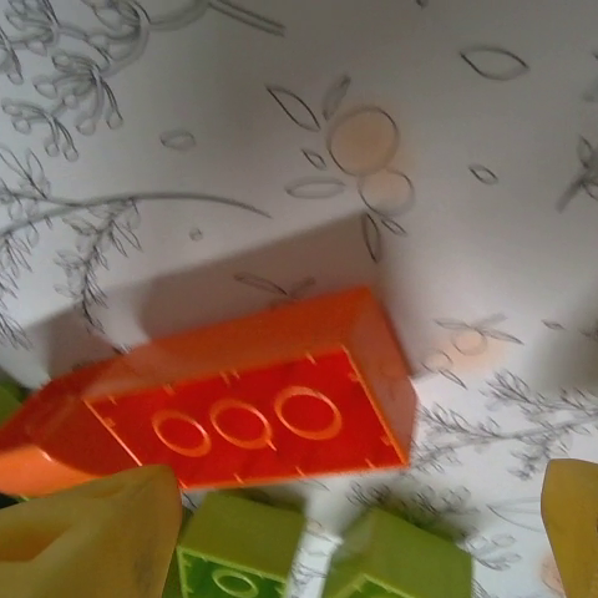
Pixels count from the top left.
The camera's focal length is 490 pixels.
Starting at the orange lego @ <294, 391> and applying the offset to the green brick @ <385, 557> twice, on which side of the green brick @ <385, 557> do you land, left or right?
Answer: Right.
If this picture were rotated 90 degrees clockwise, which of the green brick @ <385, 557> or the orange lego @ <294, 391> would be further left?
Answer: The green brick.
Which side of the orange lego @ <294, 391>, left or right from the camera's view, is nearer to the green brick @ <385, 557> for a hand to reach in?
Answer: Right.
